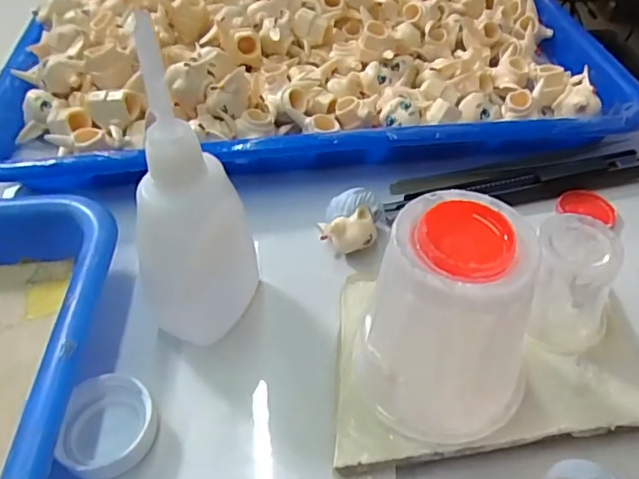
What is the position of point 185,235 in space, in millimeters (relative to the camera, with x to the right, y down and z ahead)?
(-42, -1, 175)

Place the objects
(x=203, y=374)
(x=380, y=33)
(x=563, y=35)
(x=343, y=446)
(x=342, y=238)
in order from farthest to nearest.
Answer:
(x=563, y=35) → (x=380, y=33) → (x=342, y=238) → (x=203, y=374) → (x=343, y=446)

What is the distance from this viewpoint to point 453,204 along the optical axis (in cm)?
15.4

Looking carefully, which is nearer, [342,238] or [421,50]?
[342,238]

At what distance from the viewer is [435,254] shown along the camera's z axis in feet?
0.460

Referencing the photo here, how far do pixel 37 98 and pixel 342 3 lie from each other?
175mm

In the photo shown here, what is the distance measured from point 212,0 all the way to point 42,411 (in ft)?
0.815

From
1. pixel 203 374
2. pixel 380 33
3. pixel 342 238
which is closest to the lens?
pixel 203 374

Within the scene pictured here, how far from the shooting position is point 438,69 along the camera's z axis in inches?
11.65

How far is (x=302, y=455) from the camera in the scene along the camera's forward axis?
17.9 centimetres

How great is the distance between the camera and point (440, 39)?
32.0cm

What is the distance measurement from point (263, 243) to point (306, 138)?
5.1 cm

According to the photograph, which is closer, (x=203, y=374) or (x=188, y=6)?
(x=203, y=374)

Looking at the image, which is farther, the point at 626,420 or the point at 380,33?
the point at 380,33

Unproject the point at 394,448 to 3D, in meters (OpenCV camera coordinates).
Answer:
(0.023, 0.064, 0.169)

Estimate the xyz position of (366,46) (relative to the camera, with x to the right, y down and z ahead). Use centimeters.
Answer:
(2.5, -10.4, 29.3)

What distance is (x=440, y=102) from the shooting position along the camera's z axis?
0.267m

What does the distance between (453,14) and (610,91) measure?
10.4cm

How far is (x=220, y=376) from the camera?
0.200m

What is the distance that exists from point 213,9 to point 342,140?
0.436ft

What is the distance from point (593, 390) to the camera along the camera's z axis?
18.0cm

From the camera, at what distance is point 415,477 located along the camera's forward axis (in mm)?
172
